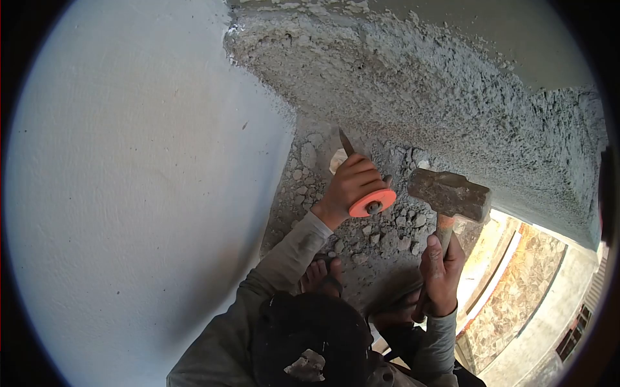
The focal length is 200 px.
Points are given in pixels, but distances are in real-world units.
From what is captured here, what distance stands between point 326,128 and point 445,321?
0.446 meters

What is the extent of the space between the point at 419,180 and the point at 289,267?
0.834ft

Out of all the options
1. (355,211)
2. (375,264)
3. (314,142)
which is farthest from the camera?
(375,264)

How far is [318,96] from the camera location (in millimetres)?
246

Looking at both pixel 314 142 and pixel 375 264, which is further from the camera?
pixel 375 264

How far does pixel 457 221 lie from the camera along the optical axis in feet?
9.969

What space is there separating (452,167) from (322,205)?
0.357m

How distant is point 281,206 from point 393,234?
280 millimetres

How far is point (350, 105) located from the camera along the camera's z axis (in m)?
0.243

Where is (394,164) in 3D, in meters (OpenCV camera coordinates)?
(0.191, -0.073, 0.418)

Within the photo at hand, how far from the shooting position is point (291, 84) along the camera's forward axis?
206 millimetres

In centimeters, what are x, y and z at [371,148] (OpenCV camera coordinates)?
(14.1, -10.9, 43.2)

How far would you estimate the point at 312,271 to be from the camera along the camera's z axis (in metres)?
0.467

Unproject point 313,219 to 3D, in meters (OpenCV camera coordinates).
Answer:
(0.007, 0.040, 0.347)

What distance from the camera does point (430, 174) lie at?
22.5cm

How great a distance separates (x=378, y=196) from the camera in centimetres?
27.6

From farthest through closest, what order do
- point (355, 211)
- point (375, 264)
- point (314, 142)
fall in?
point (375, 264) → point (314, 142) → point (355, 211)

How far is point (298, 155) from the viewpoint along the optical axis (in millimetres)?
432

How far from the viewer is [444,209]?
0.205 m

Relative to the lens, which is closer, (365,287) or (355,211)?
(355,211)

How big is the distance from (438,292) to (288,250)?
26.8 cm

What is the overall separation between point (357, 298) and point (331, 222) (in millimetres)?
310
